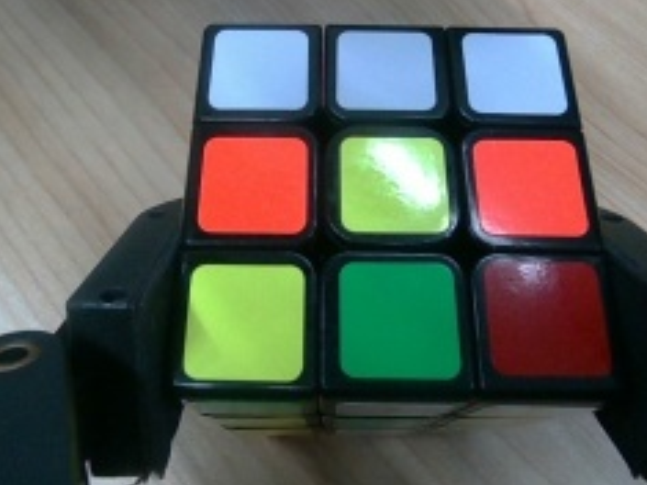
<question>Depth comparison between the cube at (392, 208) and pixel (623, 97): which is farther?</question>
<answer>pixel (623, 97)</answer>
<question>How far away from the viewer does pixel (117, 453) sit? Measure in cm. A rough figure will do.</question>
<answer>7 cm</answer>
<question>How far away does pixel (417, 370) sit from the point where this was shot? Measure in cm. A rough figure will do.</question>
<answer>6 cm</answer>
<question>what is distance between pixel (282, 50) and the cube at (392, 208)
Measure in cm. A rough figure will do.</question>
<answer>3 cm</answer>
